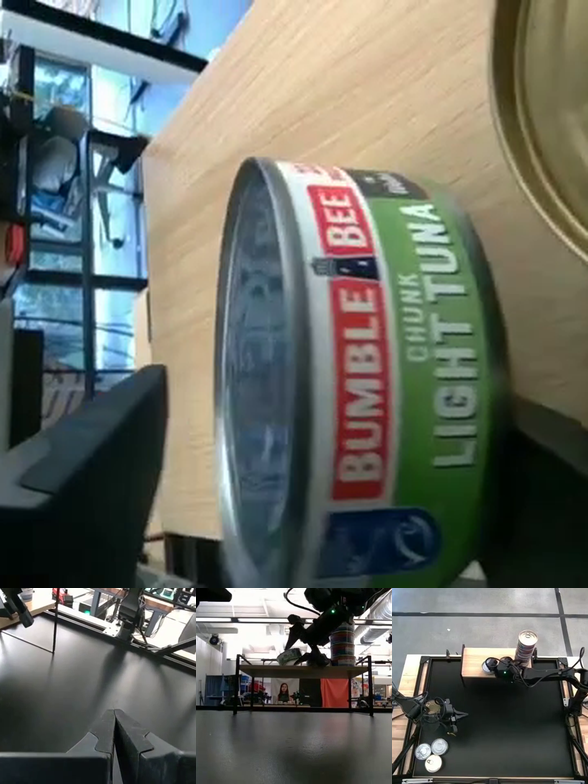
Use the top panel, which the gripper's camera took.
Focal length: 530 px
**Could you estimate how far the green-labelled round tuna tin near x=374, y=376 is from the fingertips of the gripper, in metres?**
0.040

